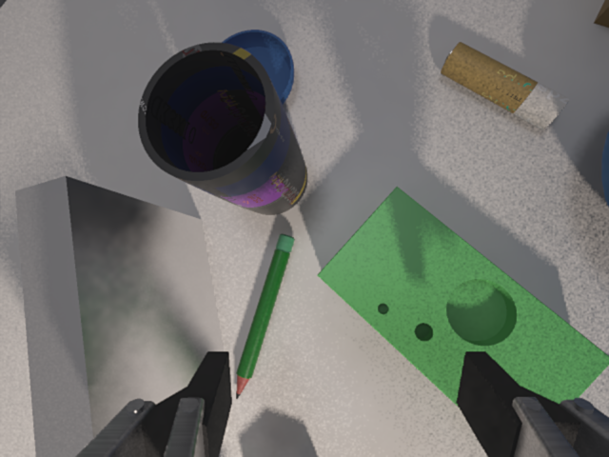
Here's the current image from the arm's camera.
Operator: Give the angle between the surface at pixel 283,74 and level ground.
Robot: 0°
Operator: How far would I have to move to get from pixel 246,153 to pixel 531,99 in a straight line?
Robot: 15.7 centimeters
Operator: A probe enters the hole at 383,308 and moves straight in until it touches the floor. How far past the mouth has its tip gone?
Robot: 0.6 centimeters
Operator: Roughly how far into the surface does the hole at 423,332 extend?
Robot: 0.9 centimeters
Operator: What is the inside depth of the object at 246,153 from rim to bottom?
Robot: 9.1 centimeters
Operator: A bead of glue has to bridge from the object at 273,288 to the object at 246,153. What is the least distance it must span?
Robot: 1.3 centimeters
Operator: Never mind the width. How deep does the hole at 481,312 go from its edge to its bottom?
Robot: 1.1 centimeters
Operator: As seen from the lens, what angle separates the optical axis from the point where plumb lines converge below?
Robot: 12°
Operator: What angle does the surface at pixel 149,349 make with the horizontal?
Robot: 90°
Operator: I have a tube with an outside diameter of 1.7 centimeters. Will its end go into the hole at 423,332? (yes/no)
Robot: No
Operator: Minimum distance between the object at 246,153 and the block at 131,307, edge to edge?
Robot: 2.6 centimeters
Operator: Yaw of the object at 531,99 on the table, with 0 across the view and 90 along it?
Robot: 37°
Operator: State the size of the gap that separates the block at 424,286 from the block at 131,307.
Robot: 7.0 centimeters
